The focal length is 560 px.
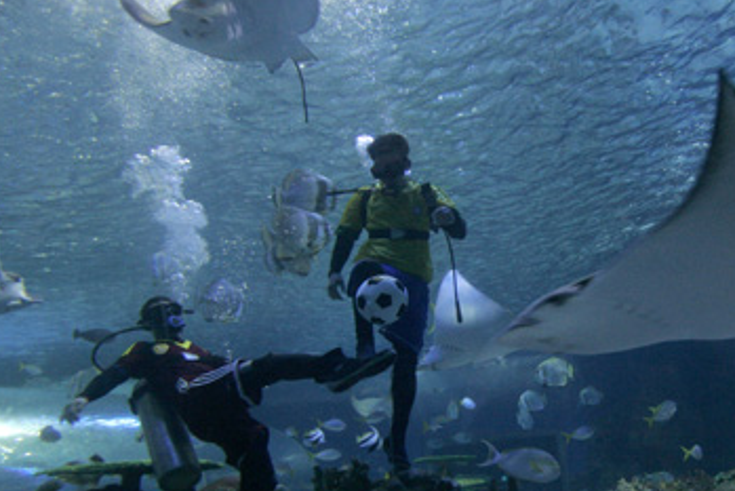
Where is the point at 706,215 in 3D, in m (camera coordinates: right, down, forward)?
(1.40, -0.12, 2.45)

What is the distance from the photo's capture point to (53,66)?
8.22 metres

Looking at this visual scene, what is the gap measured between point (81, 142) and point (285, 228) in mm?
6338

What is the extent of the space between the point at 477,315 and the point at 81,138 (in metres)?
7.73

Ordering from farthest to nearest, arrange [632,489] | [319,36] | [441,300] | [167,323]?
[319,36]
[441,300]
[632,489]
[167,323]

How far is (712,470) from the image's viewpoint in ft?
43.7

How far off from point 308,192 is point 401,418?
7.54 feet

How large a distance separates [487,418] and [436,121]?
14.6 meters

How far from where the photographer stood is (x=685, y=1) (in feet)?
29.6

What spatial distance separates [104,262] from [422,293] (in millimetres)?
12127

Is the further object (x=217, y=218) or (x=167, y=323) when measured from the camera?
(x=217, y=218)

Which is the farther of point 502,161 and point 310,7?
point 502,161

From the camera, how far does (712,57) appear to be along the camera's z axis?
10.4 meters

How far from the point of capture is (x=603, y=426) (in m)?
15.2

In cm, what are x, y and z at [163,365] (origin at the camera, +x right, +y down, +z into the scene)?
(-148, 87, 393)

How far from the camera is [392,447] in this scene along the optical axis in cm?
443

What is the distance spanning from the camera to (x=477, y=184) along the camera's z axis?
43.6 ft

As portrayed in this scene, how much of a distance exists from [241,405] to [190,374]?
45 cm

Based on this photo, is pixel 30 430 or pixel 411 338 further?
pixel 30 430

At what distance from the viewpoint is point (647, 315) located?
2.96m

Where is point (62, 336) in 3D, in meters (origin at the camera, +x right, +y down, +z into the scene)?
(-10.64, 3.17, 18.72)

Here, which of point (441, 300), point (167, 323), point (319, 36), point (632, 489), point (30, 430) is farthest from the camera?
point (30, 430)

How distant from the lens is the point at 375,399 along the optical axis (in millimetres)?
10922
